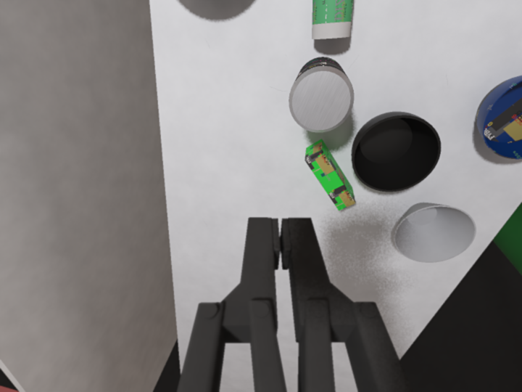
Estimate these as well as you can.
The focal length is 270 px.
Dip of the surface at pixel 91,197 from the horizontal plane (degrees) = 90
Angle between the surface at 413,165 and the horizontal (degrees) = 74
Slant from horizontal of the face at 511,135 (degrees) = 0
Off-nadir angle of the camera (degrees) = 33
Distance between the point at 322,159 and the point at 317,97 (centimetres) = 12
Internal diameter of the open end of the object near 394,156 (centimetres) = 10
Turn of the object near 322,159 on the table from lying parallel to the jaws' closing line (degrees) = 53
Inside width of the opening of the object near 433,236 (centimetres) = 10
